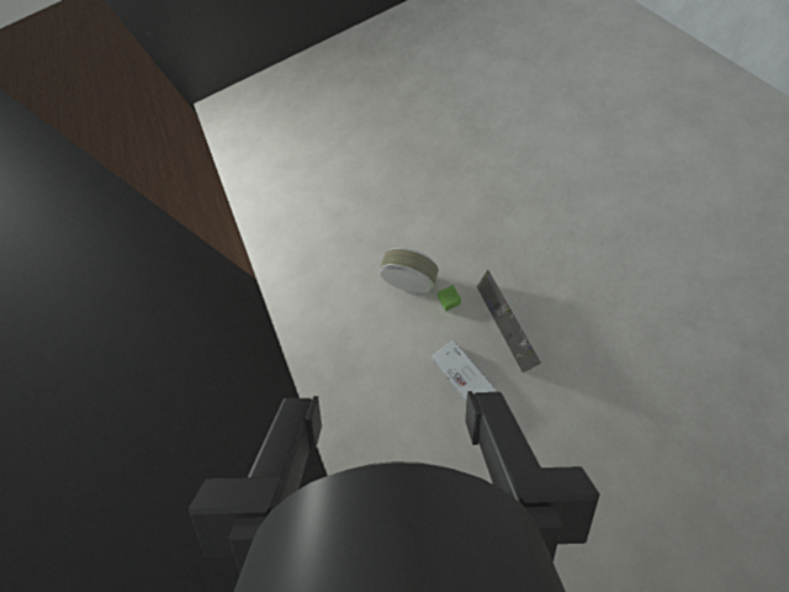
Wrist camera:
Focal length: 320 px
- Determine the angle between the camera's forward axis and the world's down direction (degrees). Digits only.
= 23
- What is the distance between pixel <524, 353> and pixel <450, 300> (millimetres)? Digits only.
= 122
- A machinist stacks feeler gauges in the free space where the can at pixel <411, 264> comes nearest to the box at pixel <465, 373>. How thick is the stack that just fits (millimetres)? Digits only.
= 79
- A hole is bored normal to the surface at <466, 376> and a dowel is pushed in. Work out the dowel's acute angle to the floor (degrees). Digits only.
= 90
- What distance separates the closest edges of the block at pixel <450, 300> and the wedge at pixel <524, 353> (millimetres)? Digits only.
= 35
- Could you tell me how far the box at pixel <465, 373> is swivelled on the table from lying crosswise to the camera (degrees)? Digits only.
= 53
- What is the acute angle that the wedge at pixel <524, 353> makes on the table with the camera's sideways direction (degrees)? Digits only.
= 69
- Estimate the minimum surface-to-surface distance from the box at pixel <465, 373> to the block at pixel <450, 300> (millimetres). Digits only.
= 50
